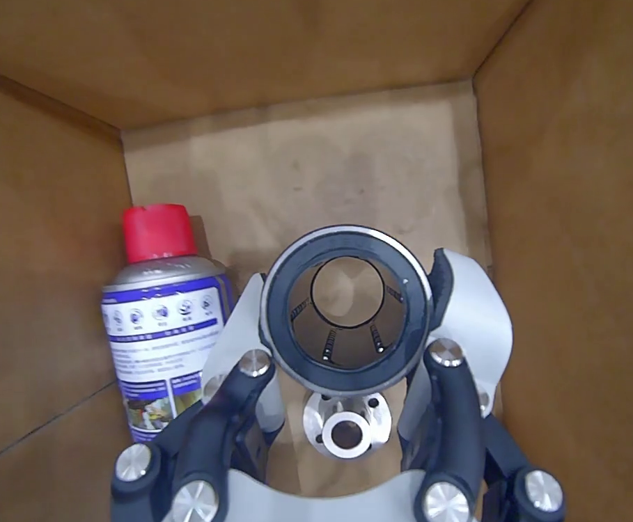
Input: depth from camera for the spot at pixel [22, 436]
Measure in centimetres.
Output: About 12.4 cm
Input: how far is the spot at pixel [159, 515] from the spot at pixel [17, 261] in real life
Measure in centimetres.
Output: About 12.4 cm
Input: Tell me the distance between the camera and the spot at pixel [386, 180]. Measure in centimetres.
Output: About 19.9 cm
